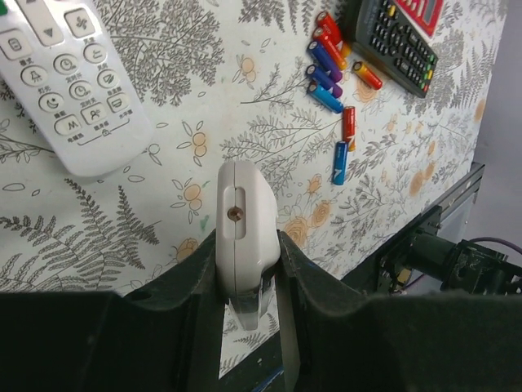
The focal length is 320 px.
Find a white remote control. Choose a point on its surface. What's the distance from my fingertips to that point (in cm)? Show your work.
Where the fingertips would meet: at (251, 237), depth ≈ 14.9 cm
White remote control: at (62, 69), depth ≈ 13.2 cm
Ahead = object depth − fingertip depth = 13.2 − 14.9 = -1.7 cm
Right of the fingertips ≈ -7.9 cm
Down from the fingertips ≈ -7.2 cm
Distance = √(ahead² + right² + down²) = √((-1.7)² + (-7.9)² + (-7.2)²) = 10.8 cm
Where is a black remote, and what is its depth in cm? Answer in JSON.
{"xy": [379, 32], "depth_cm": 25.9}
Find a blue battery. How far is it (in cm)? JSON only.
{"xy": [316, 49], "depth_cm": 24.2}
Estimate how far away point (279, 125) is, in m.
0.253
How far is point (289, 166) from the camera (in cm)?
27.5
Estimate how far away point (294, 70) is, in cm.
24.5
